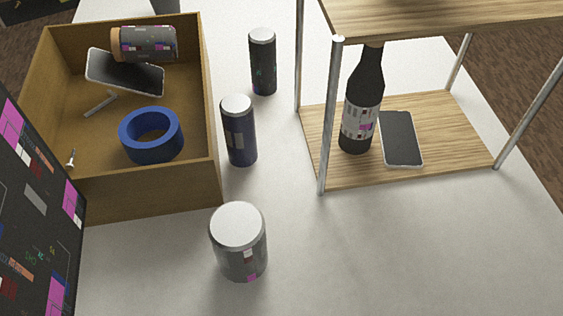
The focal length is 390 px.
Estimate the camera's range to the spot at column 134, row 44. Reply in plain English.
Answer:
Relative to the camera, the spot at column 134, row 44 sits at a depth of 72.5cm.
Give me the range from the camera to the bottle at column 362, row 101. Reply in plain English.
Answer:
The distance from the camera to the bottle at column 362, row 101 is 60.0cm.
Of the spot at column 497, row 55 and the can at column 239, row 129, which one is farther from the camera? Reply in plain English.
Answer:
Checking the can at column 239, row 129 against the spot at column 497, row 55, the farther from the camera turns out to be the spot at column 497, row 55.
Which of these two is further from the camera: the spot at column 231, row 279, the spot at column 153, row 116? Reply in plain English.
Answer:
Of the two, the spot at column 231, row 279 and the spot at column 153, row 116, the farther is the spot at column 153, row 116.
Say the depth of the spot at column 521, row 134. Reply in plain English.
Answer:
Measured from the camera, the spot at column 521, row 134 is 61.4cm away.
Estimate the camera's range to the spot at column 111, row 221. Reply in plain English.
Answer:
From the look of it, the spot at column 111, row 221 is 62.2cm from the camera.
